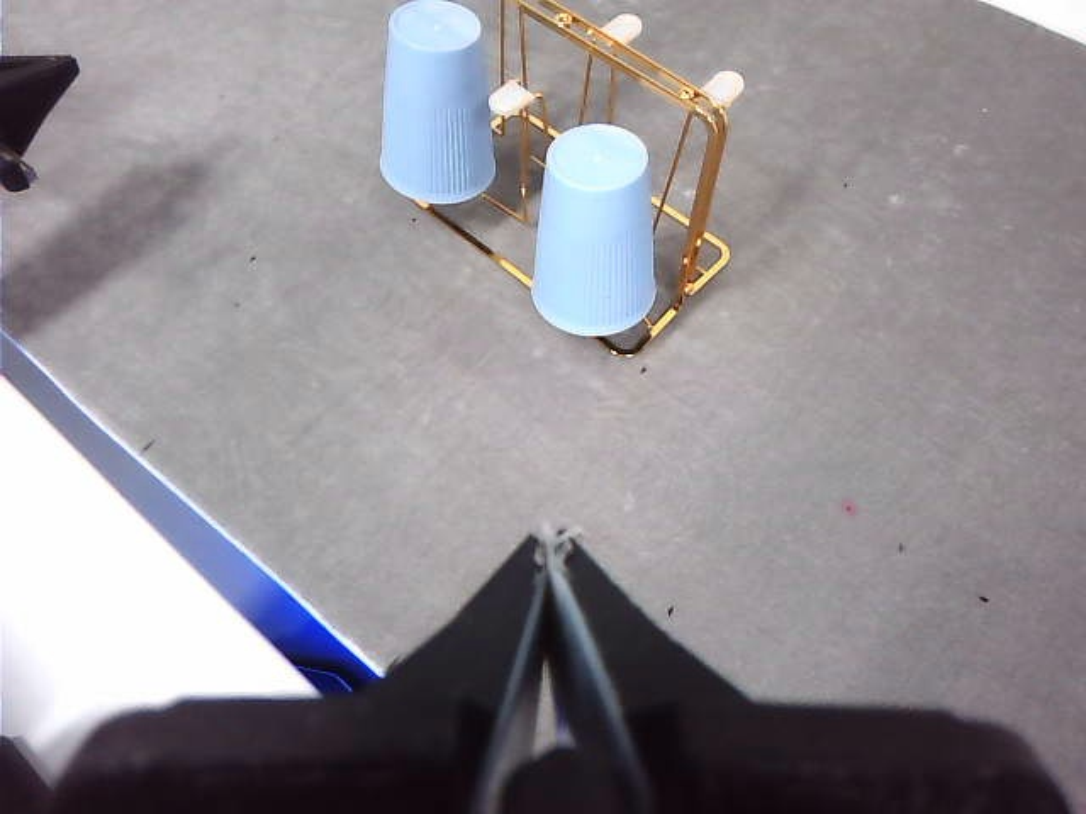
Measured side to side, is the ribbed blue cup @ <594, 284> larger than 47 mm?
Yes.
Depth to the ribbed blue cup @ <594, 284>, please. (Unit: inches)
Around 17.7 in.
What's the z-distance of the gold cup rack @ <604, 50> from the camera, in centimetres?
Roughly 43.8 cm.
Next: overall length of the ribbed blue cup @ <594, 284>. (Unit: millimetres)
Roughly 123 mm at its longest.
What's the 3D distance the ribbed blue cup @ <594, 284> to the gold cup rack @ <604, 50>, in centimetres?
Just about 13.2 cm.
